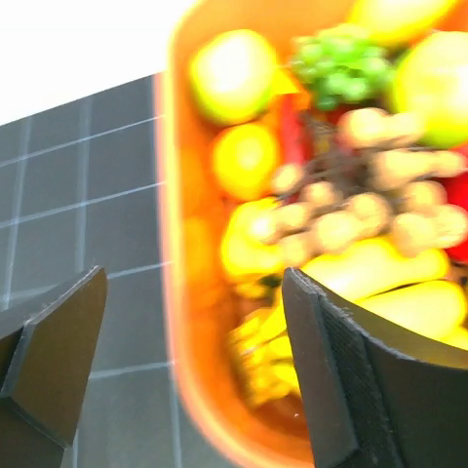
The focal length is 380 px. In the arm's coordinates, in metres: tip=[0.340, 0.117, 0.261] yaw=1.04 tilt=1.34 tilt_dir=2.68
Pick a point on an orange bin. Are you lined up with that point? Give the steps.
Orange bin: pixel (270, 436)
Spot straight below the gripper: (254, 341)
Gap right in the picture ≈ 0.009 m
Gap up in the picture ≈ -0.059 m
Picture right, in the arm's axes = (cos(yaw), sin(yaw)) = (cos(1.04), sin(1.04)) = (0.506, 0.862)
Picture up, in the arm's axes = (-sin(yaw), cos(yaw)) = (-0.862, 0.506)
Move = gap right × picture right + gap up × picture up = 0.009 × (0.506, 0.862) + (-0.059) × (-0.862, 0.506) = (0.055, -0.022) m
New position = tip + move = (0.340, 0.117) + (0.055, -0.022) = (0.395, 0.095) m
Length of the move = √(0.055² + (-0.022)²) = 0.059 m
Lined up (within 0.02 m)? 0.059 ≥ 0.02, so no
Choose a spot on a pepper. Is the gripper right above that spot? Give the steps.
Pepper: pixel (251, 260)
Spot straight below the gripper: (254, 341)
Gap right in the picture ≈ -0.002 m
Gap up in the picture ≈ 0.067 m
Picture right, in the arm's axes = (cos(yaw), sin(yaw)) = (cos(1.04), sin(1.04)) = (0.506, 0.862)
Picture up, in the arm's axes = (-sin(yaw), cos(yaw)) = (-0.862, 0.506)
Move = gap right × picture right + gap up × picture up = -0.002 × (0.506, 0.862) + 0.067 × (-0.862, 0.506) = (-0.059, 0.032) m
New position = tip + move = (0.340, 0.117) + (-0.059, 0.032) = (0.281, 0.149) m
Length of the move = √((-0.059)² + 0.032²) = 0.067 m
Lined up (within 0.02 m)? 0.067 ≥ 0.02, so no
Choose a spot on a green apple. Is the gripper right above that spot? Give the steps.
Green apple: pixel (233, 68)
Spot straight below the gripper: (254, 341)
Gap right in the picture ≈ 0.003 m
Gap up in the picture ≈ 0.220 m
Picture right, in the arm's axes = (cos(yaw), sin(yaw)) = (cos(1.04), sin(1.04)) = (0.506, 0.862)
Picture up, in the arm's axes = (-sin(yaw), cos(yaw)) = (-0.862, 0.506)
Move = gap right × picture right + gap up × picture up = 0.003 × (0.506, 0.862) + 0.220 × (-0.862, 0.506) = (-0.188, 0.114) m
New position = tip + move = (0.340, 0.117) + (-0.188, 0.114) = (0.152, 0.231) m
Length of the move = √((-0.188)² + 0.114²) = 0.220 m
Lined up (within 0.02 m)? 0.220 ≥ 0.02, so no
